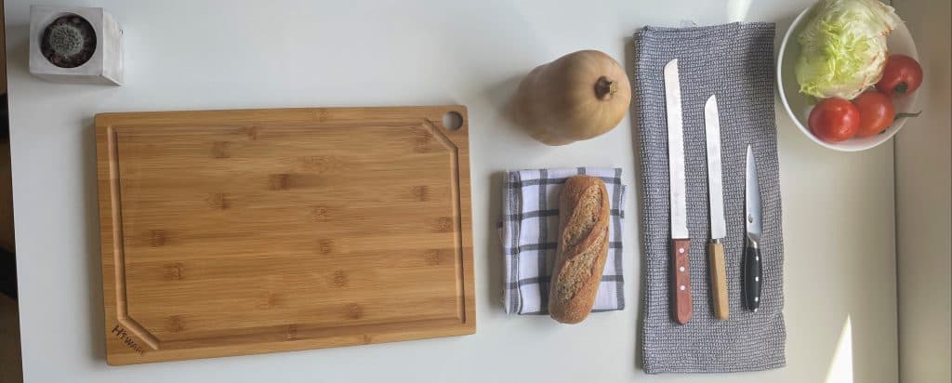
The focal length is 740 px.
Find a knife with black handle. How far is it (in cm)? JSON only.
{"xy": [753, 238], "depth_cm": 94.3}
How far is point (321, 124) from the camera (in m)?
0.869
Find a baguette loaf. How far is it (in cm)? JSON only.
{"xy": [579, 247], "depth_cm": 85.4}
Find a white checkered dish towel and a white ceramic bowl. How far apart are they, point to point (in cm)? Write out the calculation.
White checkered dish towel: pixel (543, 236), depth ≈ 90.7 cm
White ceramic bowl: pixel (801, 104), depth ≈ 96.1 cm
Offset across the image ≈ 37.8 cm
Depth offset = 96.1 − 90.7 = 5.4 cm
Total distance = √(offset across the image² + depth offset²) = √(37.8² + 5.4²) = 38.2 cm
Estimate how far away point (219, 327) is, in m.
0.863
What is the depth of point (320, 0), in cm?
88.1
